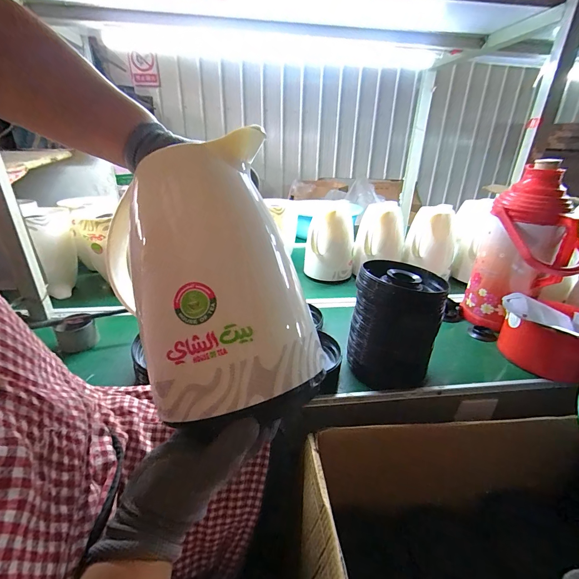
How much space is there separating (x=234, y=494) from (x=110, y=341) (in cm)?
48.6

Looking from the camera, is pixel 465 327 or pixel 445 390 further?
pixel 465 327

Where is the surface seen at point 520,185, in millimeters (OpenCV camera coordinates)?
(522, -235, 711)

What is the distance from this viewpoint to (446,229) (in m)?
1.017

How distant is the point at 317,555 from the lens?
1.413 feet

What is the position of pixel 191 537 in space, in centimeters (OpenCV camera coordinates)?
(-11.8, 29.9, 37.9)

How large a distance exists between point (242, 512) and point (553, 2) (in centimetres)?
113.1

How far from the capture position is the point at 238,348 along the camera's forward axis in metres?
0.234

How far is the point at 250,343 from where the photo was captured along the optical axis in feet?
0.776

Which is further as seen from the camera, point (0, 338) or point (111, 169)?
point (111, 169)

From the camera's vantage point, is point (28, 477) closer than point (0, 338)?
Yes

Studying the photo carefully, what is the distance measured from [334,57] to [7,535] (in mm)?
1196

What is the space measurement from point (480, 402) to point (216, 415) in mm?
646

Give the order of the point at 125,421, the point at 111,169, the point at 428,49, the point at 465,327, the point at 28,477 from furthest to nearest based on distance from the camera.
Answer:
the point at 111,169, the point at 428,49, the point at 465,327, the point at 125,421, the point at 28,477

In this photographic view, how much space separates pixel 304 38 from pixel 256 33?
5.43 inches

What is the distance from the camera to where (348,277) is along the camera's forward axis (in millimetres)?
1061

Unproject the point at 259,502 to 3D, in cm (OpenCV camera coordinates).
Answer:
(-3.8, 27.6, 40.7)

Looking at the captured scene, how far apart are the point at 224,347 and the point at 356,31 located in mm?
1017

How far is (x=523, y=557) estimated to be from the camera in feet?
1.776

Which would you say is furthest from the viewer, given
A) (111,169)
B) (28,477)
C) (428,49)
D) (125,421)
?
(111,169)

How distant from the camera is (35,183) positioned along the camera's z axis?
112.0cm

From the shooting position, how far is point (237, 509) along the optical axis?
15.50 inches

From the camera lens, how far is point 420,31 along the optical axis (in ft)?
2.872
